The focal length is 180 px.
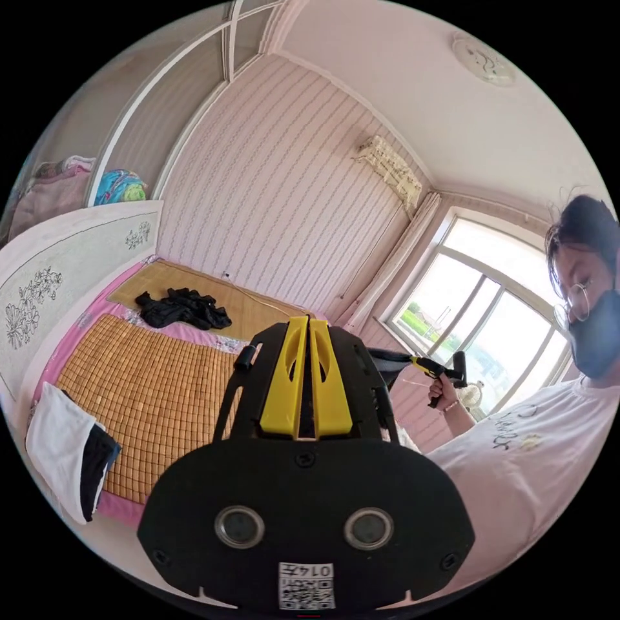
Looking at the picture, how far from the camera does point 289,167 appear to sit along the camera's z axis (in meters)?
1.473

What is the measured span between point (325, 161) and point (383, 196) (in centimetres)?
90.6

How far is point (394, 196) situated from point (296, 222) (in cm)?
142.8

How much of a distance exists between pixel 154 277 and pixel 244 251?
0.977 meters

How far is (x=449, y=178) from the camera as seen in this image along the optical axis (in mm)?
1552

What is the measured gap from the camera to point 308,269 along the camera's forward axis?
2252mm

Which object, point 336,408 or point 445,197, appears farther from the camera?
point 445,197

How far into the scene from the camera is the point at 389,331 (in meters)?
2.380

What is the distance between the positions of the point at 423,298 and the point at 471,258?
889 mm

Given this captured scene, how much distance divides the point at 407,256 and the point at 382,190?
0.974 m

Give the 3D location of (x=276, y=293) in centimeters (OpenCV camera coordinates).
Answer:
(-46.8, -29.6, 227.9)

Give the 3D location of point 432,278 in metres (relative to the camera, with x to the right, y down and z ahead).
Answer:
(1.689, -0.537, 2.210)

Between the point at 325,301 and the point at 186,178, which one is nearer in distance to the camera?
the point at 186,178

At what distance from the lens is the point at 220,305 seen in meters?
1.502

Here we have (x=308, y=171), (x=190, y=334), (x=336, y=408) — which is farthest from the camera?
(x=308, y=171)

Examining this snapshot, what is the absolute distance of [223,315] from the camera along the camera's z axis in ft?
4.341

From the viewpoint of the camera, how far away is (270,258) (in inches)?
78.98

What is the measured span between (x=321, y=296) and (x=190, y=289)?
169.2cm

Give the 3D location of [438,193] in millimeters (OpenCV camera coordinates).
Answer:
(1923, -1878, 1984)

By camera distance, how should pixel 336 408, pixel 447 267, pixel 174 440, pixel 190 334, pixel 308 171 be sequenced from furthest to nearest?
pixel 447 267, pixel 308 171, pixel 190 334, pixel 174 440, pixel 336 408

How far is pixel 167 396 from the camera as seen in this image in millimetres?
630

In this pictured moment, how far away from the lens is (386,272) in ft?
8.012
